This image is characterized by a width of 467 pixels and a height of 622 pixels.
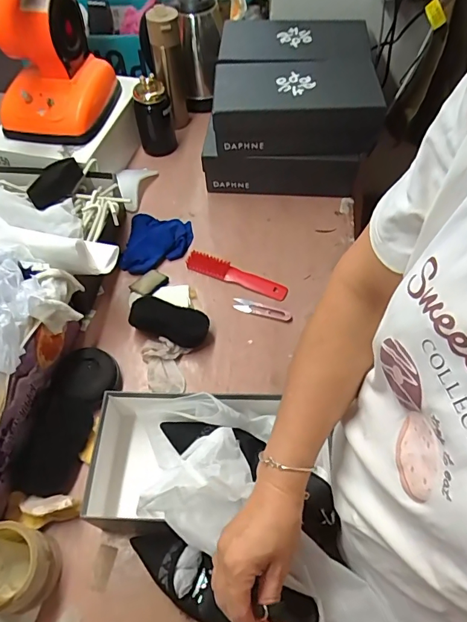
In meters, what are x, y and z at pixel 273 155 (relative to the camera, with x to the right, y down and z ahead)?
(0.076, -0.297, 0.848)

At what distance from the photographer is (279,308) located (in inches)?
29.77

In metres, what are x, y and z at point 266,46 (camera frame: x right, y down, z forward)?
(0.067, -0.542, 0.908)

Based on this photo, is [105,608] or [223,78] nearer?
[105,608]

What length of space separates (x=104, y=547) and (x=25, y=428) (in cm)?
18.8

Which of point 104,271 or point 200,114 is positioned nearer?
point 104,271

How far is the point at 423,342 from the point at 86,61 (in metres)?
0.91

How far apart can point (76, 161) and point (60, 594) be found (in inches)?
27.54

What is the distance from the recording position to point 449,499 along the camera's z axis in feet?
0.88

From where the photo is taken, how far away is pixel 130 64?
1150mm

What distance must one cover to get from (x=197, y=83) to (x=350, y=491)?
3.369 ft

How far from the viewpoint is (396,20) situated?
0.91 m

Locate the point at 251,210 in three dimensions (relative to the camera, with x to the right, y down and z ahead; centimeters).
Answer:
(3.7, -20.5, 89.8)

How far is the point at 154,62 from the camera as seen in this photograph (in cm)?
97.2

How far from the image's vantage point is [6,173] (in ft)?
2.73

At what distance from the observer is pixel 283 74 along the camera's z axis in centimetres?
83.7

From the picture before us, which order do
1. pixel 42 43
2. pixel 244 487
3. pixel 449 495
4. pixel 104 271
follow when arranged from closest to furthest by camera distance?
pixel 449 495
pixel 244 487
pixel 104 271
pixel 42 43

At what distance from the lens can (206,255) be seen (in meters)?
0.82

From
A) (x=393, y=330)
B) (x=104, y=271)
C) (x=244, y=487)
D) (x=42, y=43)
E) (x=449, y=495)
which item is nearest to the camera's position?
(x=449, y=495)

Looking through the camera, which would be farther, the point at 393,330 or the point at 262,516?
the point at 262,516

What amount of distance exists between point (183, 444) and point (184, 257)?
0.36 meters

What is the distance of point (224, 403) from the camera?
1.978 ft

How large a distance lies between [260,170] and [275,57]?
229 millimetres
